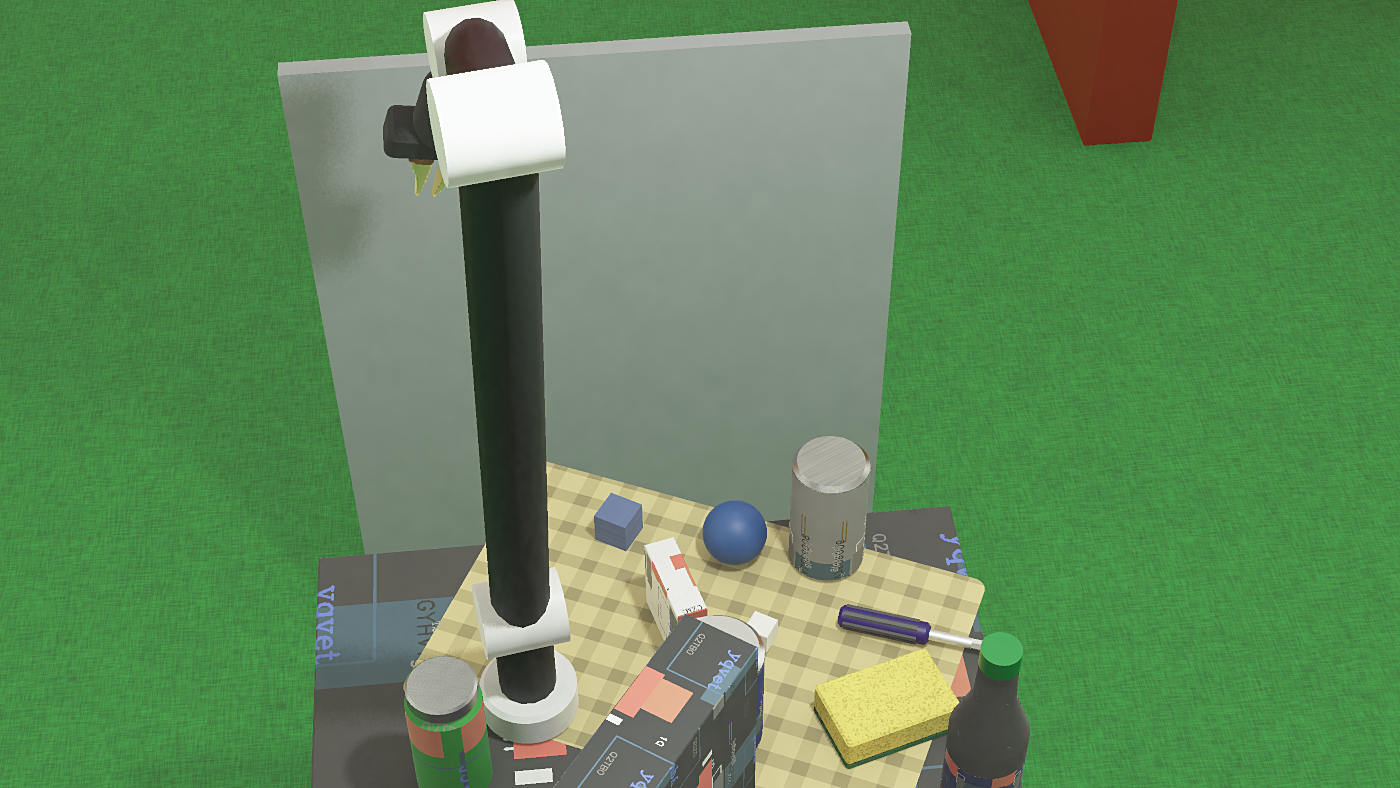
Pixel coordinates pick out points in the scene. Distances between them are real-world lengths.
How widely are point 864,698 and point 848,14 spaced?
1.991 m

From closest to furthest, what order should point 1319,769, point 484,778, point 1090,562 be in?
point 484,778 < point 1319,769 < point 1090,562

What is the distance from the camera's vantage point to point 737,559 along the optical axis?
5.847 feet

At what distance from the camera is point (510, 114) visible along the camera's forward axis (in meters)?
1.117

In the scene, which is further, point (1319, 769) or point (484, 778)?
point (1319, 769)

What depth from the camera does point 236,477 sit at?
2706 mm

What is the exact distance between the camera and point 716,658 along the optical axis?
138.9 centimetres

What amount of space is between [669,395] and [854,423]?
0.216m

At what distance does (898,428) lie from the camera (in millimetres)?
2764

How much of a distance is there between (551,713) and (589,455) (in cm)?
64.8

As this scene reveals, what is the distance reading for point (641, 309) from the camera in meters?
2.132

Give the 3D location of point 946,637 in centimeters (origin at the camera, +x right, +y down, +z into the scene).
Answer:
(20.8, 20.5, 173.5)

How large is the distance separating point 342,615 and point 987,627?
3.294 ft

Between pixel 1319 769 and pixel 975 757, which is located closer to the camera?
pixel 975 757

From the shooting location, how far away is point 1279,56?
3358 mm

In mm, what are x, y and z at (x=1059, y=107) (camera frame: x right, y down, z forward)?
(570, -455, 3264)

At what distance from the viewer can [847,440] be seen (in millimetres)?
1749

